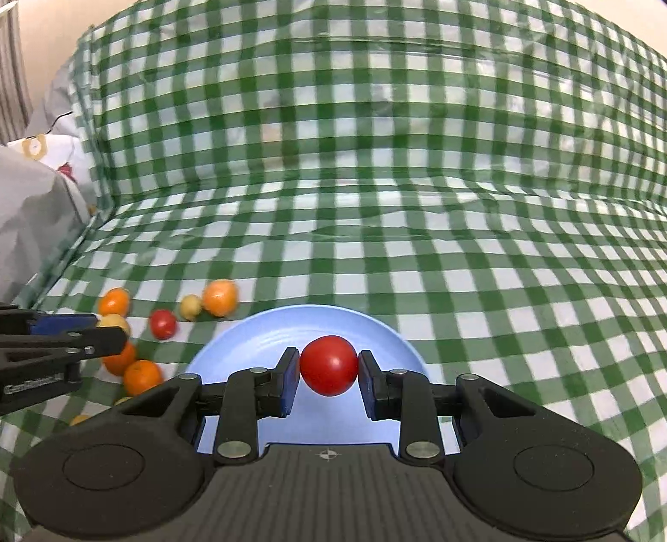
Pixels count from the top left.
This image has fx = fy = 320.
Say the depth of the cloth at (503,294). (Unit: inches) It's about 12.7 inches away.
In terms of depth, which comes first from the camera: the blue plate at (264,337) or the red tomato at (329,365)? The red tomato is closer.
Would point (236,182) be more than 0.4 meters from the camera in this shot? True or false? True
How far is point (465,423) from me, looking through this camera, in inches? 2.9 inches from the camera.
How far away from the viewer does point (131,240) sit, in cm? That's 42.3 centimeters.
